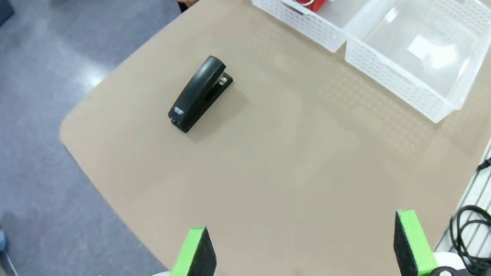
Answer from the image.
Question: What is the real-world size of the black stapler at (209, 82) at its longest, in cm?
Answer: 11.7 cm

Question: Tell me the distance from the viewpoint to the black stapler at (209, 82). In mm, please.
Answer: 487 mm

